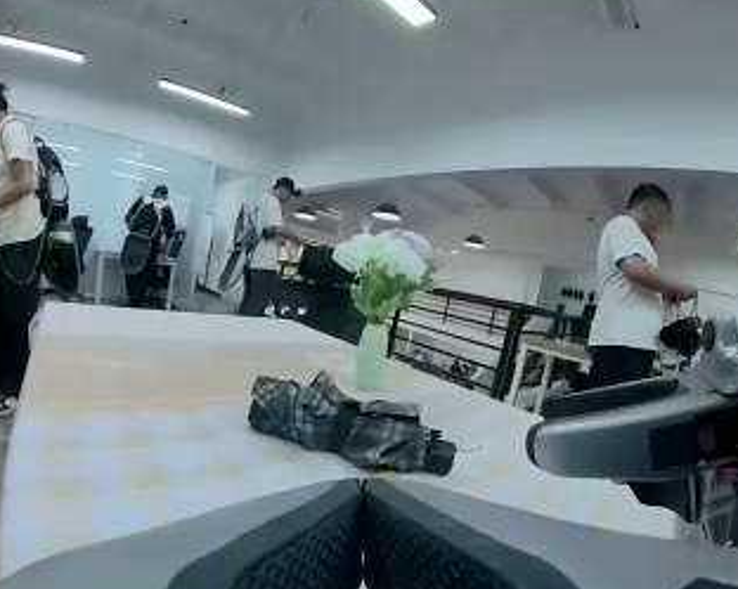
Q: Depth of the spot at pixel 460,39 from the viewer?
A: 3655 millimetres
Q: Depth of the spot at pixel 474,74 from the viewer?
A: 3776 millimetres
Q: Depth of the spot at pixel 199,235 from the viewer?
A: 6043 millimetres
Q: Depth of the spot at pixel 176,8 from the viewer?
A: 3816 millimetres
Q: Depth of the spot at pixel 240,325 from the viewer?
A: 1053 millimetres
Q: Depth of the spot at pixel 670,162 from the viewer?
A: 2453 millimetres
